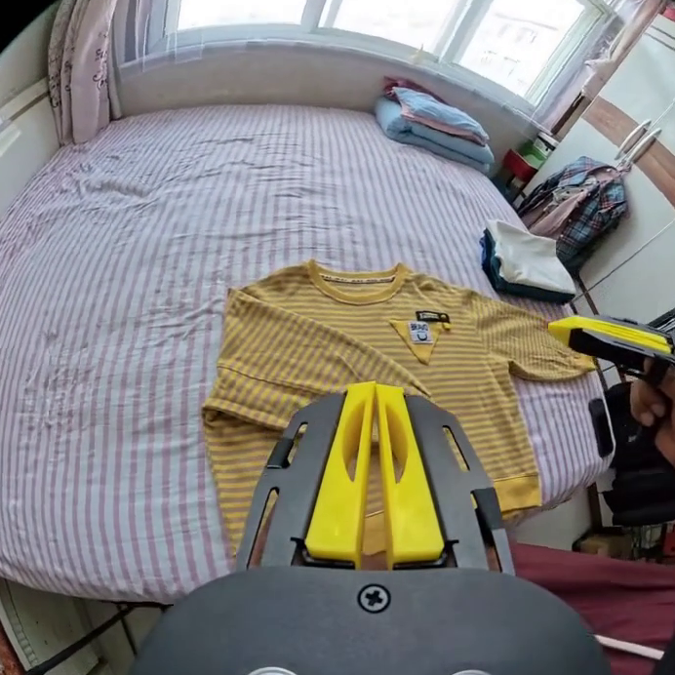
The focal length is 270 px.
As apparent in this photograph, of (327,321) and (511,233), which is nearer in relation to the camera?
(327,321)

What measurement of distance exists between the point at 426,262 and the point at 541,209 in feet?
4.394

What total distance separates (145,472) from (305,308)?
1.637 ft

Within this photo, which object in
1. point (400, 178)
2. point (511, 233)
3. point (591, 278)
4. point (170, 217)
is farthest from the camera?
point (591, 278)

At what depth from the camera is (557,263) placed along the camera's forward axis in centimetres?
85.7

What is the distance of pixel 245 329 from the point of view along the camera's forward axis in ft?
1.978

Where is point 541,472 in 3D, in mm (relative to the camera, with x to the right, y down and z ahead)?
(539, 338, 533)

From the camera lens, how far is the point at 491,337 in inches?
28.37

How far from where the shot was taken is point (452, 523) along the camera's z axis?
5.7cm

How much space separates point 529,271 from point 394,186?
23.83 inches

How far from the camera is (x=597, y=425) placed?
642 millimetres

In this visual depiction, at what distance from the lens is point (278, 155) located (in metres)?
0.995

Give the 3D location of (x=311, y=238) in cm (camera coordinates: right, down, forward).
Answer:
(-7.7, -28.9, 78.3)

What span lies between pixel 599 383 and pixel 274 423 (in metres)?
1.134

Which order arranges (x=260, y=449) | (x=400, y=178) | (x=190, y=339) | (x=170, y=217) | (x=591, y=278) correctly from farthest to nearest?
(x=591, y=278), (x=400, y=178), (x=170, y=217), (x=190, y=339), (x=260, y=449)

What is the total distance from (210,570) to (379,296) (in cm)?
72.4

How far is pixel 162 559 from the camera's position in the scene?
0.338 metres

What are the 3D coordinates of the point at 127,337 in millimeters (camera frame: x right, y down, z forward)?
(-500, -19, 551)

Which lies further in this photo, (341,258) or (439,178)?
(439,178)

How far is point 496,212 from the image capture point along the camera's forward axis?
1.111 m

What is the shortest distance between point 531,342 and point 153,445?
41.34 inches

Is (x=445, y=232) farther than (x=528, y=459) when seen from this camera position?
Yes

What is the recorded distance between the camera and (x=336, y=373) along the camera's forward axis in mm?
578
